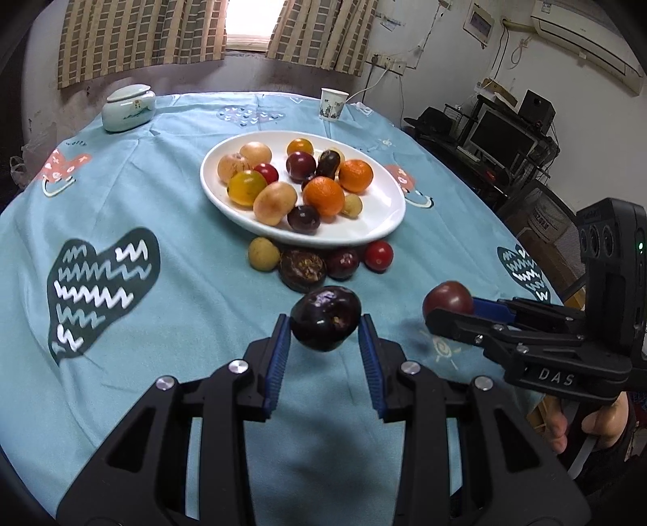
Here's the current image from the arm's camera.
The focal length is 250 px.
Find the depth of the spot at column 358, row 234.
27.2cm, roughly.

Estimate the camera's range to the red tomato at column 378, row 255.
The depth is 23.5cm.

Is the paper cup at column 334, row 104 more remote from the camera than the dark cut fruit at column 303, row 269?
yes

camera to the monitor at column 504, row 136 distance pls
Somewhere near 108.1cm.

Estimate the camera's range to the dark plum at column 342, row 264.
Roughly 21.4cm.

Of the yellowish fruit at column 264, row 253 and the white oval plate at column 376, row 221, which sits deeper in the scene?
The more distant is the white oval plate.

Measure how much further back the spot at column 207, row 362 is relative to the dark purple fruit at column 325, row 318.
Depth difference is 3.8cm.

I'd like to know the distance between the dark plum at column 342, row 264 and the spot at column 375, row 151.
It comes to 35.9cm.

